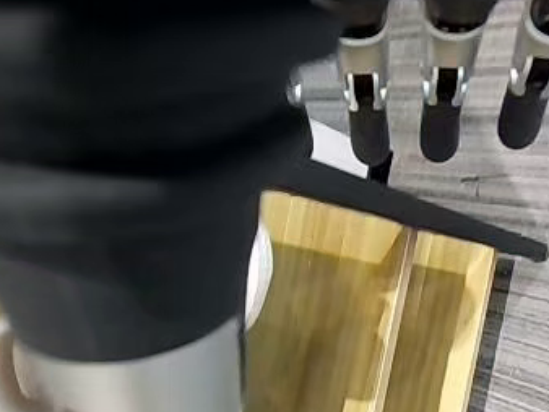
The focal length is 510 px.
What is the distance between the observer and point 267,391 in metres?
0.424

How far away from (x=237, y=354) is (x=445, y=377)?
516mm

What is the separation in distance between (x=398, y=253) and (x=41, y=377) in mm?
373

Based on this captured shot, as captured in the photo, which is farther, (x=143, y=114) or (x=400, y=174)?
(x=400, y=174)

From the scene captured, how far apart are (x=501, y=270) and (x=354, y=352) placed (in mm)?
284

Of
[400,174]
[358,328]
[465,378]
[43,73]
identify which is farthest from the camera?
[400,174]

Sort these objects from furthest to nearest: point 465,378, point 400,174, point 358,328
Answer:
point 400,174
point 465,378
point 358,328

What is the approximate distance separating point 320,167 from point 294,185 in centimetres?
2.4

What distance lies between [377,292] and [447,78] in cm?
28.4

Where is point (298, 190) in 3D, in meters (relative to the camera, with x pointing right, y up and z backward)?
(0.014, 0.008, -0.281)

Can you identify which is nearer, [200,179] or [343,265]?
[200,179]

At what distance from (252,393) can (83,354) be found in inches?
15.64

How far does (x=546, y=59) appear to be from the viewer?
0.141m

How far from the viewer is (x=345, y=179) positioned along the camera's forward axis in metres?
0.306

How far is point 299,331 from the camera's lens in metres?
0.422

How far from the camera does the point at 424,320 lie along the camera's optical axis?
20.98 inches

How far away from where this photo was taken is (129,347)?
0.193 feet

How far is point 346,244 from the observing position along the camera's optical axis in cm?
43.6

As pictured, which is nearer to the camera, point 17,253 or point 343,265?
point 17,253

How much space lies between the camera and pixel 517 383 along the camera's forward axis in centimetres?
55.3

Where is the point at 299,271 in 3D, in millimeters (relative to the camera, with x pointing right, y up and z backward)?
(22, -56, -426)

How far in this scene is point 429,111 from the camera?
0.550ft

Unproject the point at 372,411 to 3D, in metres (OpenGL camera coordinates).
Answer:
(0.078, -0.165, -0.389)
